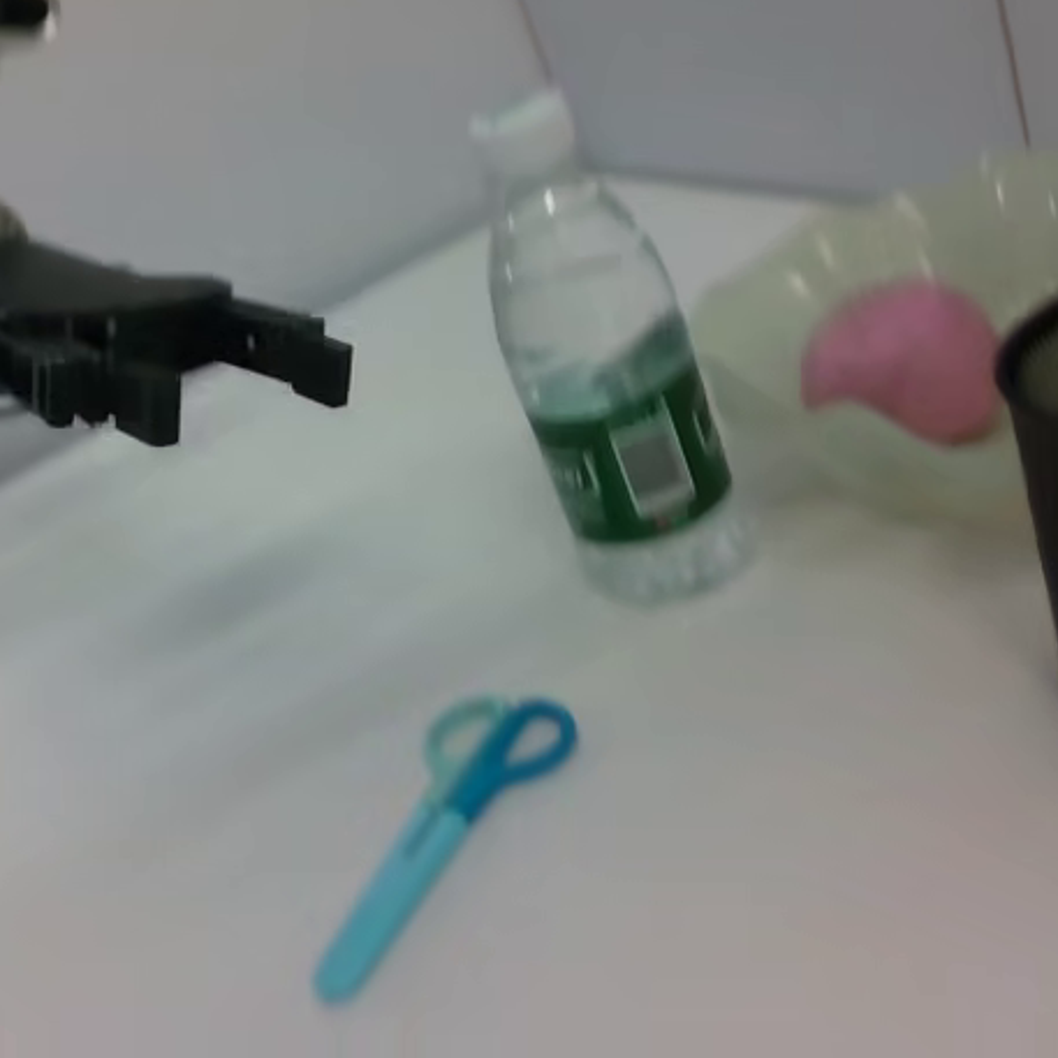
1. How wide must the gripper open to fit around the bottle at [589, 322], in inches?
2.3in
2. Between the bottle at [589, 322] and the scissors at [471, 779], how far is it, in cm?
14.7cm
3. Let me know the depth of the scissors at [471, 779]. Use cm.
43.4cm
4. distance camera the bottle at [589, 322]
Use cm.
44.0cm
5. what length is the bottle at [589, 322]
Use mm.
172mm
